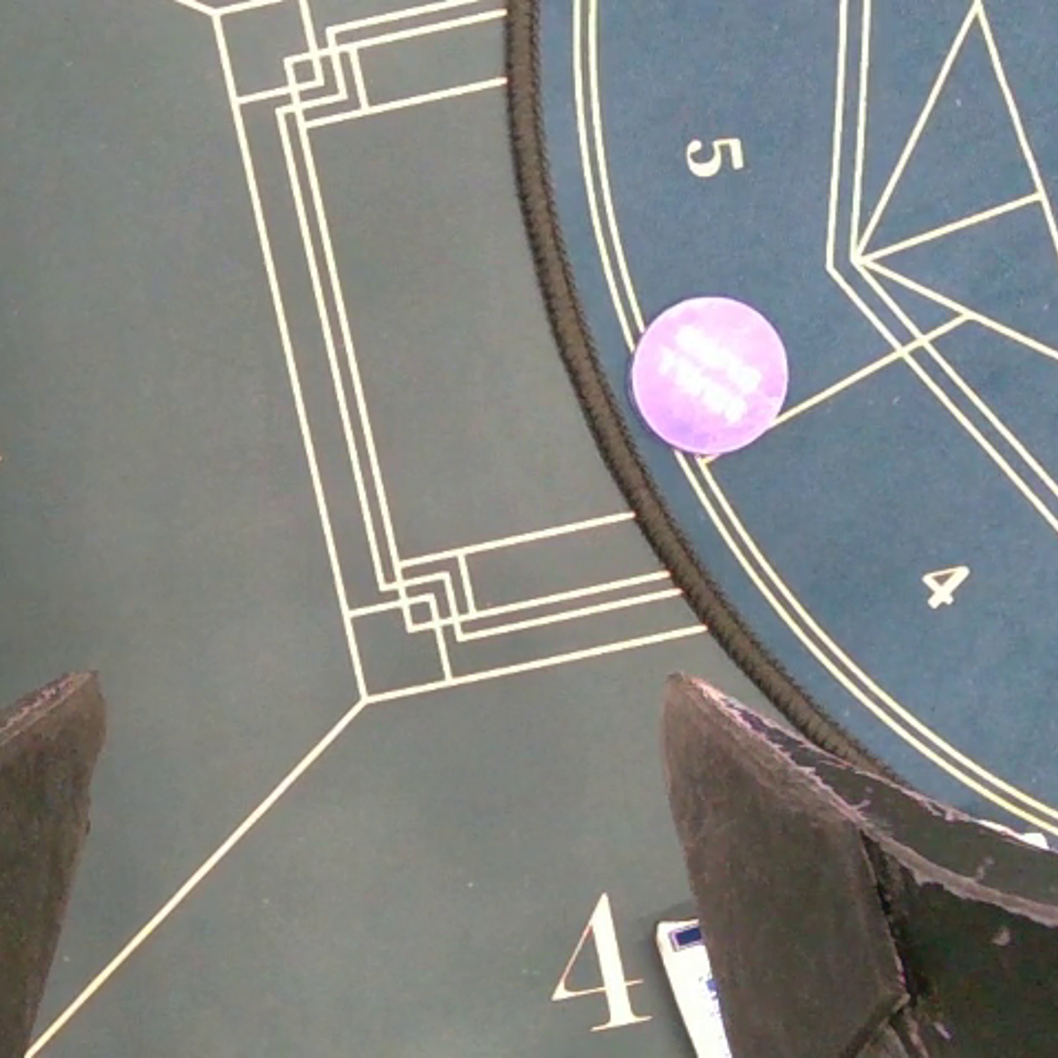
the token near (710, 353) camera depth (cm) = 29
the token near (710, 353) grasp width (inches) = 2
